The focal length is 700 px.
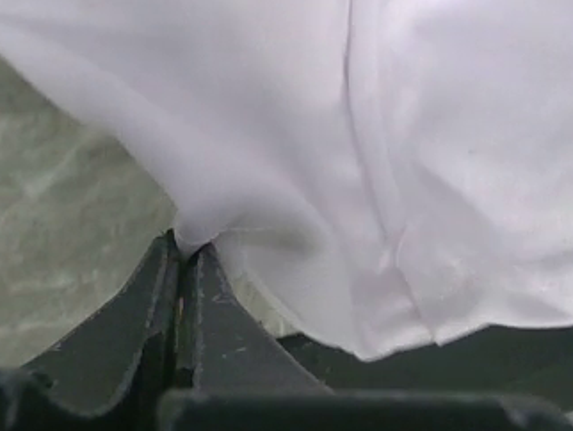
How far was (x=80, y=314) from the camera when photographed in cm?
25.0

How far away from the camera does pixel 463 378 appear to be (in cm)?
37.8

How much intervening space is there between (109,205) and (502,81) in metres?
0.142

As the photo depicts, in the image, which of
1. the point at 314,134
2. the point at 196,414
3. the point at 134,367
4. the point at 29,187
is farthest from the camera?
the point at 314,134

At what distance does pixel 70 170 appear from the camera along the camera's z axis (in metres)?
0.218

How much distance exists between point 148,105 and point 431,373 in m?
0.219

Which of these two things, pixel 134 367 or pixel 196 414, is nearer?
pixel 196 414

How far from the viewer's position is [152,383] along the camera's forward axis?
0.076 metres

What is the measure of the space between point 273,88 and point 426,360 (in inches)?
7.25

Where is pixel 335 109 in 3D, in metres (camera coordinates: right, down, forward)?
(0.017, -0.037, 0.243)

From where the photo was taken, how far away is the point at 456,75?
247 millimetres

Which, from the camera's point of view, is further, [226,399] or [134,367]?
[134,367]

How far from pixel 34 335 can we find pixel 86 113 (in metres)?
0.089

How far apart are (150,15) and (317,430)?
0.186 meters

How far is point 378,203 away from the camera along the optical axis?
0.838 feet

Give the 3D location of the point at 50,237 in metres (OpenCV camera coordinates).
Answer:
(-0.079, 0.008, 0.227)

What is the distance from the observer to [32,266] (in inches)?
9.07

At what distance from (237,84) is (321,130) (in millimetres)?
36

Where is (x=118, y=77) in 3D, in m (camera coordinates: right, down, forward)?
(-0.051, -0.042, 0.205)

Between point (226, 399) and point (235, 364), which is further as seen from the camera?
point (235, 364)

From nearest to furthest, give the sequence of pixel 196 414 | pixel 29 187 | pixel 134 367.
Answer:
pixel 196 414 → pixel 134 367 → pixel 29 187

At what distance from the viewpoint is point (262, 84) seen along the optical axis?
228 mm

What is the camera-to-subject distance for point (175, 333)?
0.313 ft
